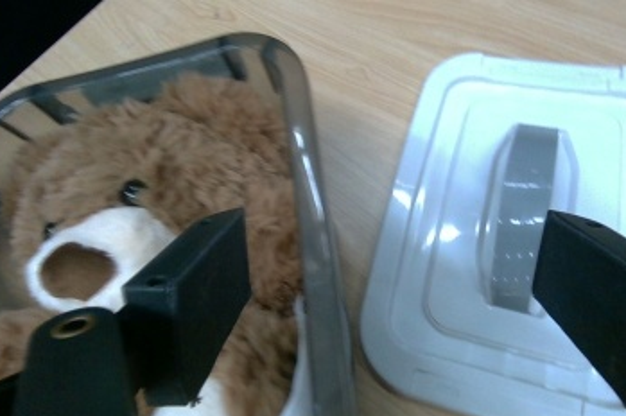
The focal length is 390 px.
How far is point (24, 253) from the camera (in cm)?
15.7
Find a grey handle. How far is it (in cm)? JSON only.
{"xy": [524, 207], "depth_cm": 20.5}
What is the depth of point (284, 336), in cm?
15.4
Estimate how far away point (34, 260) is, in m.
0.146
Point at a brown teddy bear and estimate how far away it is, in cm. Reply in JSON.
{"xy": [180, 169], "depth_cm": 16.7}
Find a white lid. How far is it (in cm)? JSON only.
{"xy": [601, 115], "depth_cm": 26.4}
